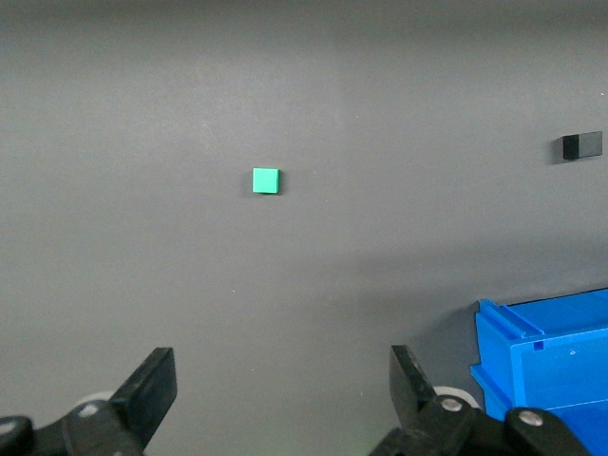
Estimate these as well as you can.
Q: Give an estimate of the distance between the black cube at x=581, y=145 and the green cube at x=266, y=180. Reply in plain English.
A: Roughly 48.7 cm in a straight line.
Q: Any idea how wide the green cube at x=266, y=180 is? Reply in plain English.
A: Approximately 4.4 cm.
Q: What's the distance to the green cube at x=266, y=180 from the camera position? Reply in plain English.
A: Its depth is about 56.4 cm.
